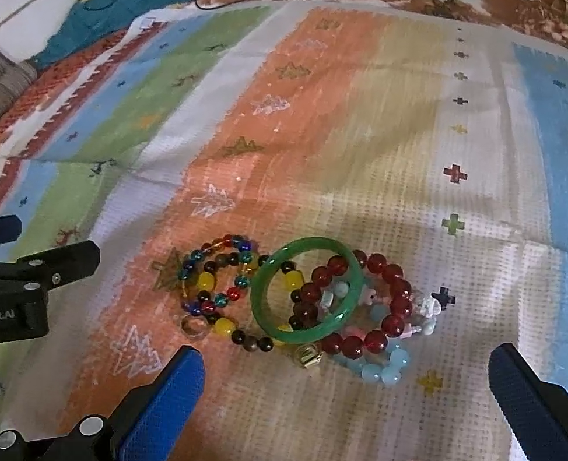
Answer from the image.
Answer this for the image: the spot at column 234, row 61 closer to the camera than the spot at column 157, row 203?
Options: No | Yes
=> No
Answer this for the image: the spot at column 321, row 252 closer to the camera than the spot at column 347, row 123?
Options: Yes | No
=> Yes
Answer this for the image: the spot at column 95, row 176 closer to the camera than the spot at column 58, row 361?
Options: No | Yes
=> No
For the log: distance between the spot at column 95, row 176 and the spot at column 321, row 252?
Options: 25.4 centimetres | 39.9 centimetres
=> 25.4 centimetres
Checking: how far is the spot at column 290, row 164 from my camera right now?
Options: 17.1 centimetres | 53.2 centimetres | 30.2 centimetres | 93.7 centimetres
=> 30.2 centimetres
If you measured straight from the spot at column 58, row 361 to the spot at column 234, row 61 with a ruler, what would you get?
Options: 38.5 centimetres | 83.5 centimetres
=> 38.5 centimetres
